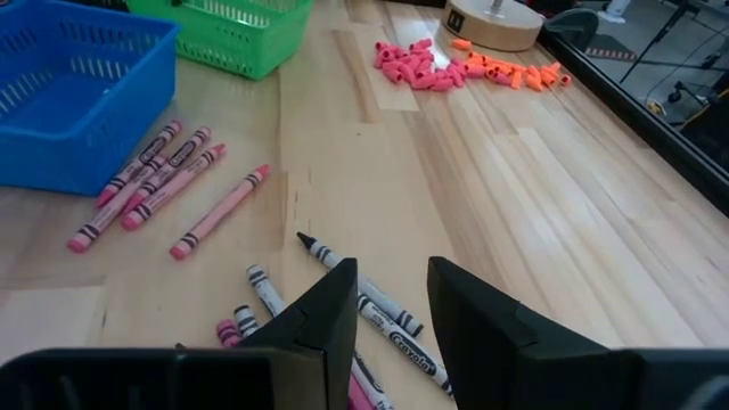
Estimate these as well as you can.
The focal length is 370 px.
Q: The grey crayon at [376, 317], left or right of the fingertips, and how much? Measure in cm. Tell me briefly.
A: Close to 0.3 centimeters left.
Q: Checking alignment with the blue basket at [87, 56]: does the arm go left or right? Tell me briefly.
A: Left, as far as I can tell.
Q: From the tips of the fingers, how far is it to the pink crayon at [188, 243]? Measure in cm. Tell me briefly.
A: My estimate: 15.0 centimeters.
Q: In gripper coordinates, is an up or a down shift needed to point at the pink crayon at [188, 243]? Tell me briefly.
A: You'd move down.
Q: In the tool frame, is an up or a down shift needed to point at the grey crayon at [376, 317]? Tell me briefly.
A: Shift down.
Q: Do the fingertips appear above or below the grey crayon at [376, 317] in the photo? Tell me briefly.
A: In the photo, the fingertips are above the grey crayon at [376, 317].
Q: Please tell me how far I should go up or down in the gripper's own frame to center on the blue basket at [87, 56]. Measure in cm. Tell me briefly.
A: Target offset 6.6 centimeters up.
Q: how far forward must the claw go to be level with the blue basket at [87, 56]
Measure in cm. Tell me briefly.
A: About 22.2 centimeters.
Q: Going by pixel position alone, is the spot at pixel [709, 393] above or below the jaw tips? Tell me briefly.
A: The spot at pixel [709, 393] appears below the jaw tips in the picture.
